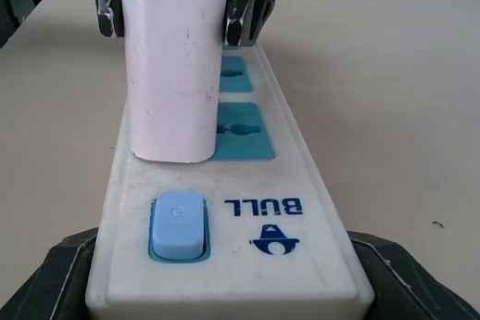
**Question:** Measuring how far the power strip is from the switch, with the tape's end hooked on the power strip, which way does the tape run across the photo: right or left?
**Answer:** left

**Question:** Measured horizontally, which is nearer the right border of the photo: the switch or the power strip?
**Answer:** the power strip

